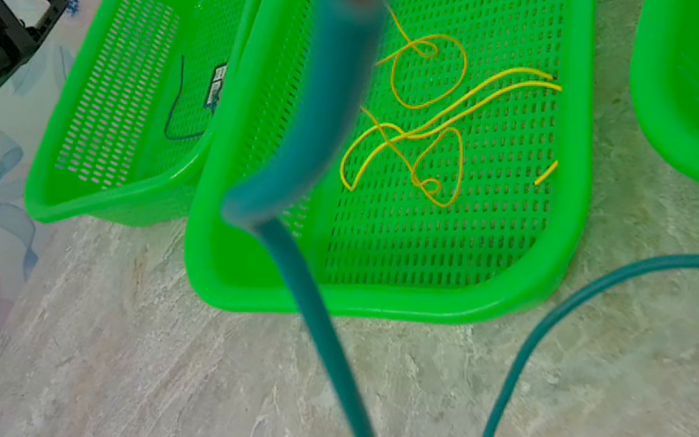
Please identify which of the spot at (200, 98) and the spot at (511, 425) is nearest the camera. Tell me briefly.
It's the spot at (511, 425).
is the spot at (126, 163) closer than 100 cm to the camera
yep
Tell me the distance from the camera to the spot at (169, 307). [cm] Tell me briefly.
Its depth is about 54.8 cm.
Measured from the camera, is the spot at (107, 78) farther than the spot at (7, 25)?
yep
